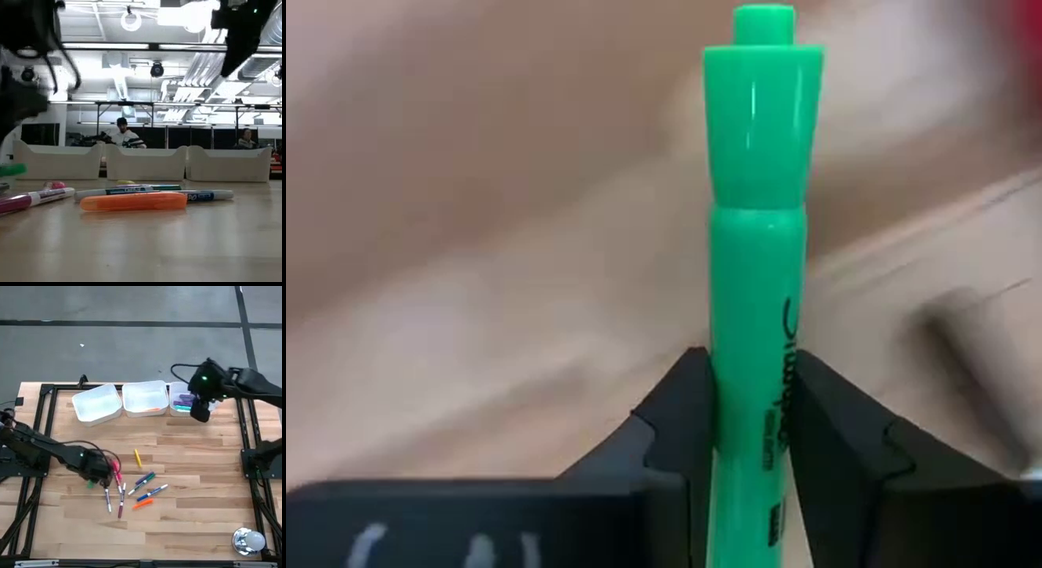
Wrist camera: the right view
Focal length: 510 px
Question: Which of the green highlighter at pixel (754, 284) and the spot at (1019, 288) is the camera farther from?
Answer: spot at (1019, 288)

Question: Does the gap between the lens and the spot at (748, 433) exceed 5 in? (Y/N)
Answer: N

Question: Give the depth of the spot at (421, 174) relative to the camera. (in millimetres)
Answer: 108

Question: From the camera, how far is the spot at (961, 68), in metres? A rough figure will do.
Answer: 0.09

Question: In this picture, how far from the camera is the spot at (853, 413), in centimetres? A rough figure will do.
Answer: 7

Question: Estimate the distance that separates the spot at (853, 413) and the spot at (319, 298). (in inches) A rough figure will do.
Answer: 4

